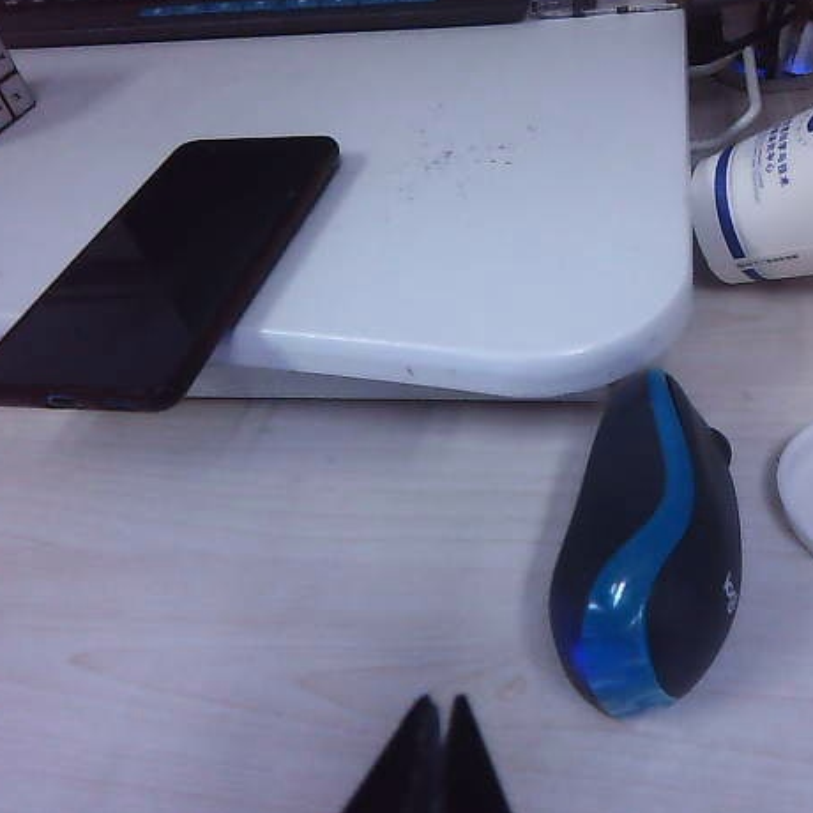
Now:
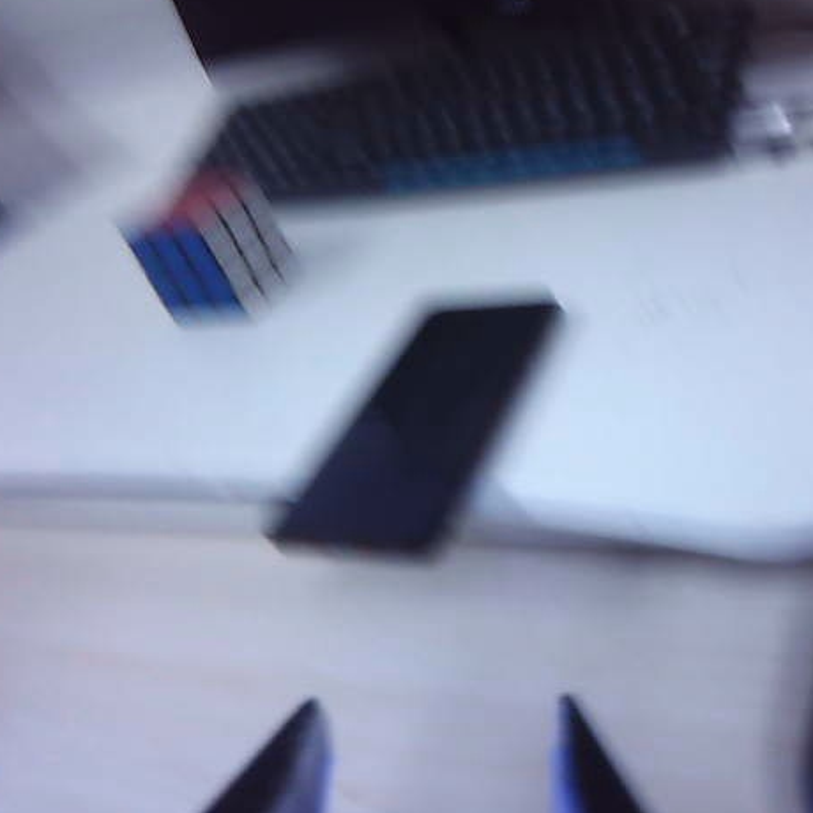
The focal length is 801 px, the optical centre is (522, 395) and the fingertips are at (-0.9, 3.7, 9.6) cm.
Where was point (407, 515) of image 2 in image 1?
[149, 360]
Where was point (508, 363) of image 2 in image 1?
[274, 203]
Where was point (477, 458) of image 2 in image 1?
[233, 300]
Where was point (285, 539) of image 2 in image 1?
out of view
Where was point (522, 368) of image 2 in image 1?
[290, 208]
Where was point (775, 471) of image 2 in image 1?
[549, 311]
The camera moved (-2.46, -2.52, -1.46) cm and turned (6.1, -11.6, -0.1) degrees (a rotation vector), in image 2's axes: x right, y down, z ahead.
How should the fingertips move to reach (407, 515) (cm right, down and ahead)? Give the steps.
In image 1: (149, 360)
Lens distortion: small
With the camera's turn undone = (149, 360) rotated by (-6.1, 11.6, 0.1) degrees = (331, 445)
Parallax in x = 331 − 407 = -76 px
Pixels from centre = 331 − 522 = -191 px
Depth = (focal length × move right − pixels from centre × move ahead) ÷ parallax = (801 × (-2.46) − (-191) × (-1.46)) ÷ (-76) = (-1970.46 − 278.86) ÷ (-76) = -2249.32 ÷ (-76) = 29.6 cm
Right of the camera = (x − centre x) × depth ÷ focal length = (407 − 522) × 29.6 ÷ 801 = -4.2 cm
Down from the camera = (y − centre y) × depth ÷ focal length = (515 − 395) × 29.6 ÷ 801 = 4.4 cm
Offset = (right, down, depth) − fingertips = (-4.2, 4.4, 29.6) − (-0.9, 3.7, 9.6) = (-3.3, 0.7, 20.0) cm
Between the fingers? no
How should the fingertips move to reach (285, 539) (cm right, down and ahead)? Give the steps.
In image 1: out of view, so can't triangulate
Depth ≈ 29.9 cm
Right of the camera = (x − centre x) × depth ÷ focal length = (285 − 522) × 29.9 ÷ 801 = -8.8 cm
Down from the camera = (y − centre y) × depth ÷ focal length = (539 − 395) × 29.9 ÷ 801 = 5.4 cm
Offset = (right, down, depth) − fingertips = (-8.8, 5.4, 29.9) − (-0.9, 3.7, 9.6) = (-7.9, 1.7, 20.3) cm
Between the fingers? no
